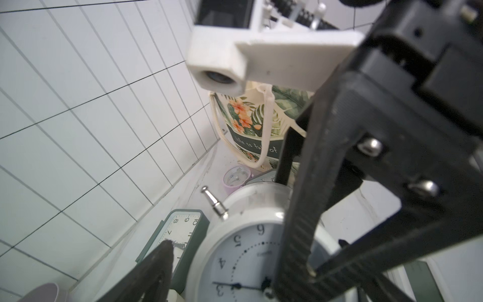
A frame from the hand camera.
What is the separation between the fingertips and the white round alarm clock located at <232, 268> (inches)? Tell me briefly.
The white round alarm clock located at <232, 268> sits 0.5 inches from the gripper's fingertips.
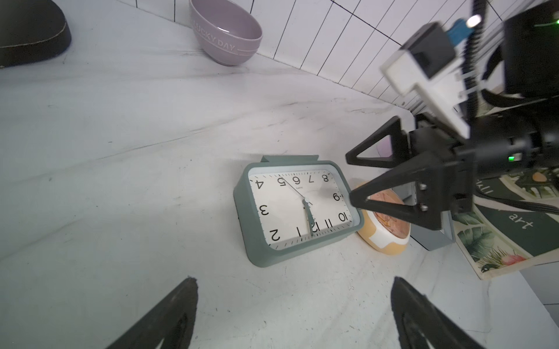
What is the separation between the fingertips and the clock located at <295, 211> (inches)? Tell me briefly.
The clock located at <295, 211> sits 4.9 inches from the gripper's fingertips.
